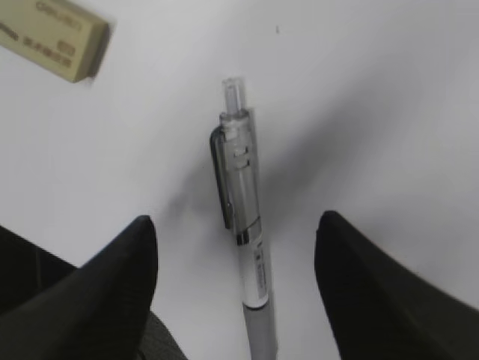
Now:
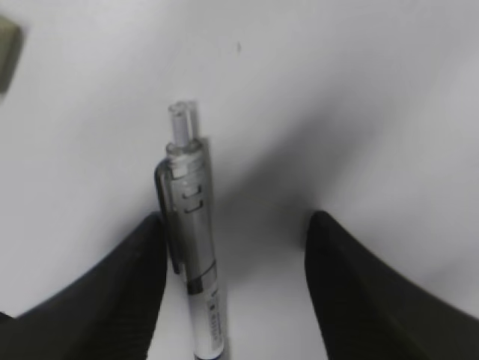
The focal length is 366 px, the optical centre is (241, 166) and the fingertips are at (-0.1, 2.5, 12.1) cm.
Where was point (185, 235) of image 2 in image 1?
[234, 191]
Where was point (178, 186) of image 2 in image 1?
[229, 147]
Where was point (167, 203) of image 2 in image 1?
[219, 164]
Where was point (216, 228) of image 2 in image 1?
[260, 188]
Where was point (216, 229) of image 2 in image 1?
[260, 189]
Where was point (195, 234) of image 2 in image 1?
[243, 190]
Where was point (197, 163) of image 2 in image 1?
[244, 128]
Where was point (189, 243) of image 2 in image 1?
[238, 198]
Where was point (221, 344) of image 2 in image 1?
[266, 294]
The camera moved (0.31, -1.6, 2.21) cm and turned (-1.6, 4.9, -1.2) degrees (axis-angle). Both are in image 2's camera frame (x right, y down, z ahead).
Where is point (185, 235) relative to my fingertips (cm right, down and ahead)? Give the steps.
In image 1: (234, 191)
Lens distortion: small
With the camera's turn undone = (234, 191) rotated by (1.6, -4.9, 1.2) degrees = (202, 180)
Shift in y = 180 - 235 = -55 px
Pixels from centre = 180 - 166 = 14 px
Depth = (focal length × move down - pixels from centre × move ahead) / shift = (366 × (-1.6) - 14 × 2.21) / (-55) = (-585.6 - 30.94) / (-55) = -616.54 / (-55) = 11.2 cm
Right of the camera = (x - centre x) × depth / focal length = (185 - 241) × 11.2 / 366 = -1.7 cm
Down from the camera = (y - centre y) × depth / focal length = (235 - 166) × 11.2 / 366 = 2.1 cm
From the fingertips = (right, down, depth) - fingertips = (-1.7, 2.1, 11.2) - (-0.1, 2.5, 12.1) = (-1.6, -0.4, -0.9) cm
If I closed now, would that point be between the fingertips? yes
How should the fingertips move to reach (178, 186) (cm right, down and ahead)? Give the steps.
In image 1: (229, 147)
Lens distortion: small
With the camera's turn undone = (229, 147) rotated by (1.6, -4.9, 1.2) degrees = (198, 136)
Shift in y = 136 - 186 = -50 px
Pixels from centre = 136 - 166 = -30 px
Depth = (focal length × move down - pixels from centre × move ahead) / shift = (366 × (-1.6) - (-30) × 2.21) / (-50) = (-585.6 - (-66.3)) / (-50) = -519.3 / (-50) = 10.4 cm
Right of the camera = (x - centre x) × depth / focal length = (178 - 241) × 10.4 / 366 = -1.8 cm
Down from the camera = (y - centre y) × depth / focal length = (186 - 166) × 10.4 / 366 = 0.6 cm
From the fingertips = (right, down, depth) - fingertips = (-1.8, 0.6, 10.4) - (-0.1, 2.5, 12.1) = (-1.7, -1.9, -1.7) cm
If I closed now, would that point be between the fingertips? no
